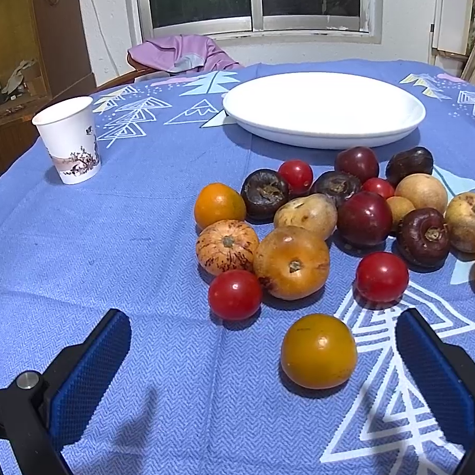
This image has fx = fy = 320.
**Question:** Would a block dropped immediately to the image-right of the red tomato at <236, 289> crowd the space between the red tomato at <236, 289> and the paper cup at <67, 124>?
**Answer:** no

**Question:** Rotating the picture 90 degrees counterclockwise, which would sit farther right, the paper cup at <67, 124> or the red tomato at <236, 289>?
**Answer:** the red tomato

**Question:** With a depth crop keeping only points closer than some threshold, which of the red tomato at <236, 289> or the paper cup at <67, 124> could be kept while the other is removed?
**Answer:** the red tomato

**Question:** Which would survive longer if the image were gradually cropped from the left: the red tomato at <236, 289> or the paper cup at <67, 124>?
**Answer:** the red tomato

